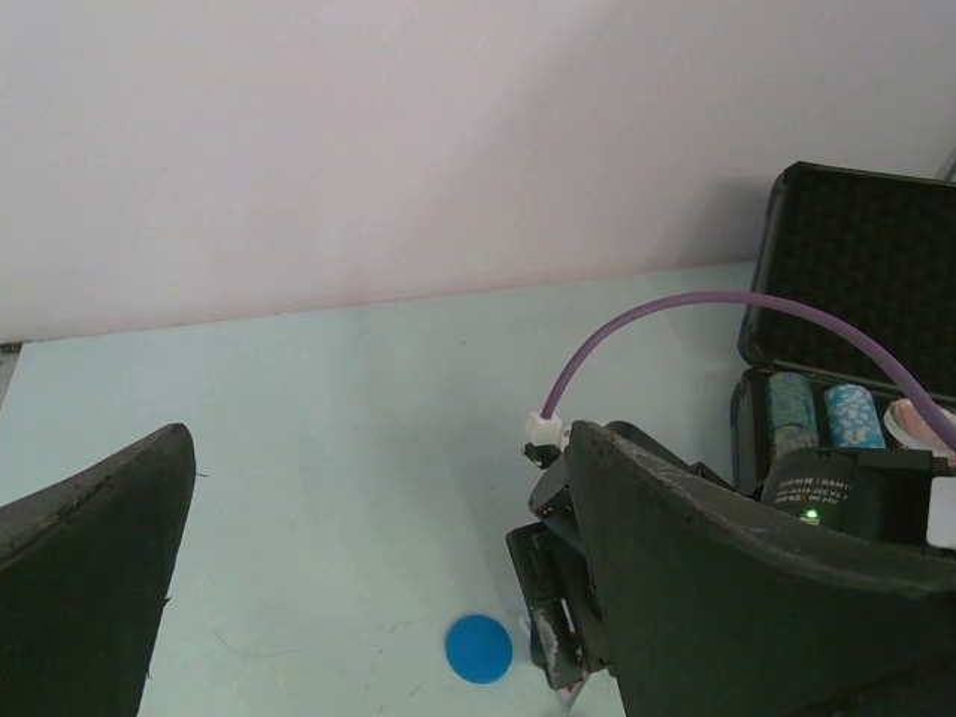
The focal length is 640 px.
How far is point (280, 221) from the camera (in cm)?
69.1
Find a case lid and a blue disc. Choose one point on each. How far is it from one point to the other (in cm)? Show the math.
Case lid: at (886, 247), depth ≈ 60.7 cm
Blue disc: at (477, 646), depth ≈ 48.5 cm
Offset in the image plane ≈ 52.2 cm
Depth offset = 60.7 − 48.5 = 12.2 cm
Straight-line distance = √(offset in the image plane² + depth offset²) = √(52.2² + 12.2²) = 53.6 cm
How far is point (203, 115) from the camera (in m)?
0.600
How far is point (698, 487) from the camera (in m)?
0.100
